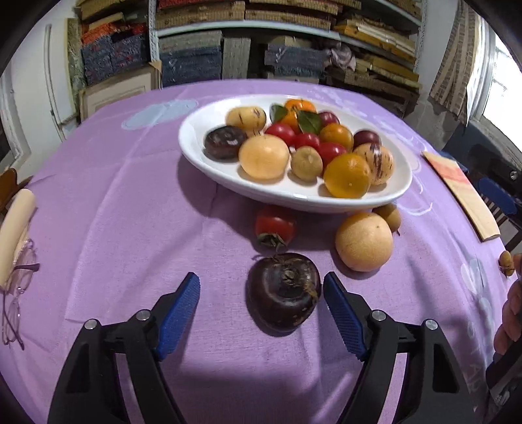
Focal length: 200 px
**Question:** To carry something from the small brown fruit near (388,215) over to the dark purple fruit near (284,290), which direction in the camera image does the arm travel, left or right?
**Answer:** left

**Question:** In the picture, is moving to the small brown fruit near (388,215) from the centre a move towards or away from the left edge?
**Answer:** away from

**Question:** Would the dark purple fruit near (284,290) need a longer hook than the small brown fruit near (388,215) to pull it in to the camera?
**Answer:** no

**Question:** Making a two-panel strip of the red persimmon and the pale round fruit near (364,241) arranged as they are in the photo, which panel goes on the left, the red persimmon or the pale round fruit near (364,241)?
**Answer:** the red persimmon

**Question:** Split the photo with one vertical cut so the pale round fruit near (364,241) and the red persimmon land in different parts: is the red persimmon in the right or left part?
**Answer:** left

